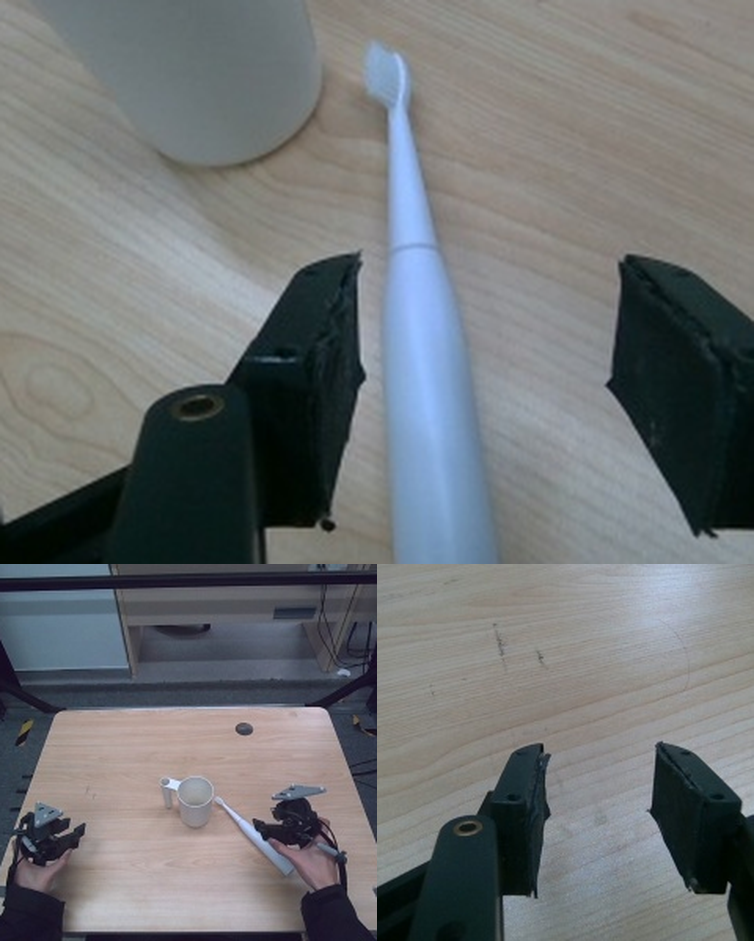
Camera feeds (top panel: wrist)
Operator: What's the depth to the cup at (183, 26) (centimetres)?
Robot: 15.8 centimetres.
Operator: Work out how far point (510, 42) is from the camera's viewpoint. In centimetres, please.
Robot: 22.3 centimetres.
Operator: How far does the toothbrush at (428, 347) lie from the point of view of this shot (centimetres)?
Robot: 16.1 centimetres.
Operator: So how far away from us is point (225, 529) in this picture (centimetres)?
Robot: 5.4 centimetres.
Operator: Estimate the true distance between point (264, 125) and the toothbrush at (428, 347). In centimetres, please.
Robot: 9.5 centimetres.
Operator: depth of point (264, 125)
In centimetres, please.
Robot: 20.3 centimetres.
Operator: How much farther than point (513, 474) is point (620, 175) from the camera (centimetres)?
Robot: 3.1 centimetres.
Operator: distance point (510, 42) and the cup at (183, 26)
In centimetres, please.
Robot: 12.3 centimetres.
